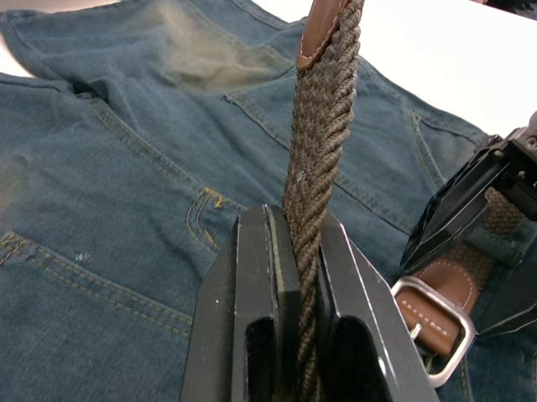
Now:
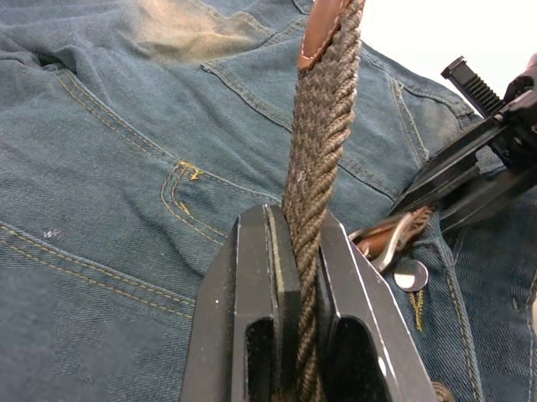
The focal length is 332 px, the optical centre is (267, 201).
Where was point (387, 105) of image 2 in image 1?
[403, 138]
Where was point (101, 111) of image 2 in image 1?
[131, 138]
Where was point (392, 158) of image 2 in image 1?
[408, 191]
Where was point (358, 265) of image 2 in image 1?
on the gripper
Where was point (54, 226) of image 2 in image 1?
[85, 249]
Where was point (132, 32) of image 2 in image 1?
[160, 61]
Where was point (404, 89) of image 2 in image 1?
[421, 121]
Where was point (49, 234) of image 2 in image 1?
[81, 257]
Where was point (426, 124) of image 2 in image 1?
[444, 156]
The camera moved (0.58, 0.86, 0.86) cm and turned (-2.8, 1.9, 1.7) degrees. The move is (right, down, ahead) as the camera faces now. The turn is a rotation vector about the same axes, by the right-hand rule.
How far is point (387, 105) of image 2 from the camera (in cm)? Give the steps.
Same point in image 1: (403, 138)
Lens distortion: small
Corrected for the turn = (403, 138) rotated by (2.8, -1.9, -1.7) degrees = (390, 118)
Parallax in y = 118 − 105 = 13 px
Pixels from centre = 118 − 201 = -83 px
Depth = (focal length × move down − pixels from centre × move ahead) ÷ parallax = (332 × 0.86 − (-83) × 0.86) ÷ 13 = (285.52 − (-71.38)) ÷ 13 = 356.9 ÷ 13 = 27.5 cm
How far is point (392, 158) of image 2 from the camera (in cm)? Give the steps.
Same point in image 1: (408, 191)
Lens distortion: small
Corrected for the turn = (408, 191) rotated by (2.8, -1.9, -1.7) degrees = (395, 171)
Parallax in y = 171 − 158 = 13 px
Pixels from centre = 171 − 201 = -30 px
Depth = (focal length × move down − pixels from centre × move ahead) ÷ parallax = (332 × 0.86 − (-30) × 0.86) ÷ 13 = (285.52 − (-25.8)) ÷ 13 = 311.32 ÷ 13 = 23.9 cm
